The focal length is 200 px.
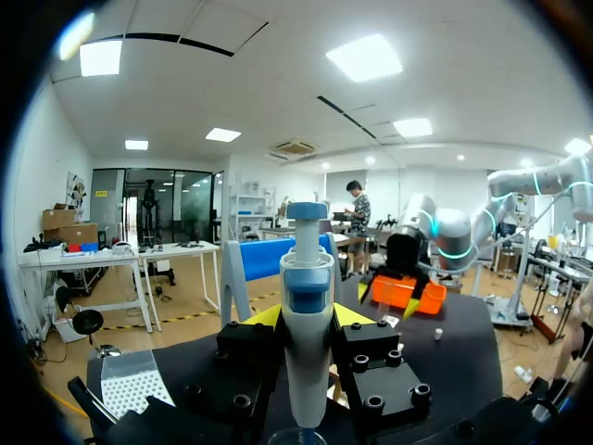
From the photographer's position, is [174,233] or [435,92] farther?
[174,233]

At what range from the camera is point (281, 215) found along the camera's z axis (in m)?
3.284

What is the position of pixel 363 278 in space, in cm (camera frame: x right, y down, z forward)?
(11.7, 9.6, 38.2)

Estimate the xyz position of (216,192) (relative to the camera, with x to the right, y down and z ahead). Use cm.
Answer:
(-283.0, -124.2, 567.1)

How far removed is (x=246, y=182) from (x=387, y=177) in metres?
4.018

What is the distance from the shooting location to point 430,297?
541mm

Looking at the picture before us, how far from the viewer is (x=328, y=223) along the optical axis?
9.107ft

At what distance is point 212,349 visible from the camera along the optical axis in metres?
0.372

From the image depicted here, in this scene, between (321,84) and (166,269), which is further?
(166,269)

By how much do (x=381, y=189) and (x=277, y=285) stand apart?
13.894 feet

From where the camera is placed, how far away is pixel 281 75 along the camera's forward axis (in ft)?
5.508

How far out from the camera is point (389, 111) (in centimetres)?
232.0

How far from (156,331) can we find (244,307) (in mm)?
1790

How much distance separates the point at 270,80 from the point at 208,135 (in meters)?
2.123

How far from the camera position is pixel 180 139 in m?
3.184

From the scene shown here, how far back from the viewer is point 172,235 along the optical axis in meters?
4.660

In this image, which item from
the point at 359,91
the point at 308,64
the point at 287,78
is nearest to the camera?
the point at 308,64

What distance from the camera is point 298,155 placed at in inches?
199.87

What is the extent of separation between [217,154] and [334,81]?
12.878 feet

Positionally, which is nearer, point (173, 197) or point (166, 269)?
point (166, 269)

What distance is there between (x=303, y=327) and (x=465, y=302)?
0.852 m

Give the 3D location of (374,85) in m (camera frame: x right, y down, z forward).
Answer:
(0.811, -1.725, 1.746)

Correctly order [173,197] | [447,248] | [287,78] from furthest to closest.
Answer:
[173,197] > [287,78] > [447,248]
